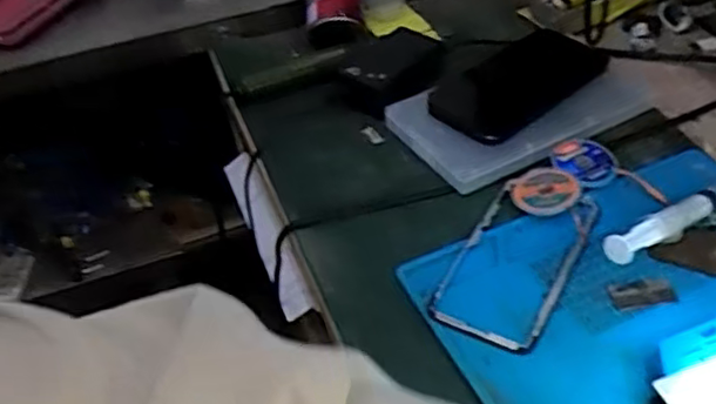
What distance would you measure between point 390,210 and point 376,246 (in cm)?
3.4

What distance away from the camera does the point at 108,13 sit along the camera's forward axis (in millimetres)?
733

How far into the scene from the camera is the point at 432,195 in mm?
533

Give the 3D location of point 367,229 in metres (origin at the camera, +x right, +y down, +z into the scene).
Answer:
(0.007, 0.019, 0.511)

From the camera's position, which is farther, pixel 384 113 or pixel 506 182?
pixel 384 113

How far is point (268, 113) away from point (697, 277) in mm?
339

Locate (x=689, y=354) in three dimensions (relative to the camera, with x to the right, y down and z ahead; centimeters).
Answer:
(17.7, 8.1, 39.3)

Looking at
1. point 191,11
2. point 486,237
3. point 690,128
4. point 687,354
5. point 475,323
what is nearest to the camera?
point 687,354

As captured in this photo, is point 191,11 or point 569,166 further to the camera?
point 191,11

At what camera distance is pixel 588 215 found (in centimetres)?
49.6

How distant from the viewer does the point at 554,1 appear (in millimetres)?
677

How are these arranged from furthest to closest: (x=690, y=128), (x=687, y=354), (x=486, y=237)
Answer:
(x=690, y=128), (x=486, y=237), (x=687, y=354)

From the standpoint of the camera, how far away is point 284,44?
2.209 ft

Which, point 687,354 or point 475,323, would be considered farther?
point 475,323

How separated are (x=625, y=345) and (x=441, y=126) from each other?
0.708ft

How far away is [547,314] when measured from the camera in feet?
1.452

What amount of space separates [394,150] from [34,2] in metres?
0.375

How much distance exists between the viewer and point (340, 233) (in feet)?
1.674

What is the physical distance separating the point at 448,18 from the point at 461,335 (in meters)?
0.402

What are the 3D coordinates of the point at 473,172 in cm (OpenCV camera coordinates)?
(8.2, -2.1, 52.5)

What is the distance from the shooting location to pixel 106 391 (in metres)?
0.242

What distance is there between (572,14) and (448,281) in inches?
12.48

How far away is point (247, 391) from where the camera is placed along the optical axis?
0.811 ft
